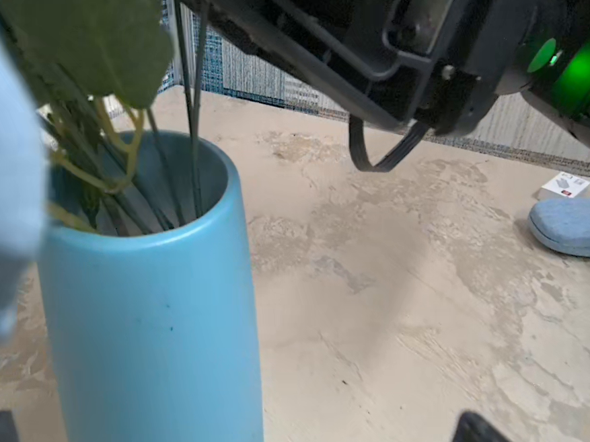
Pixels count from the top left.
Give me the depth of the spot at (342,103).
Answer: About 12.4 cm.
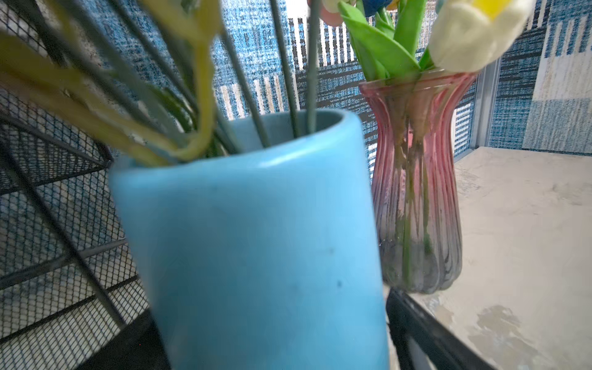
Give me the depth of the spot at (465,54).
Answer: About 8.6 cm.
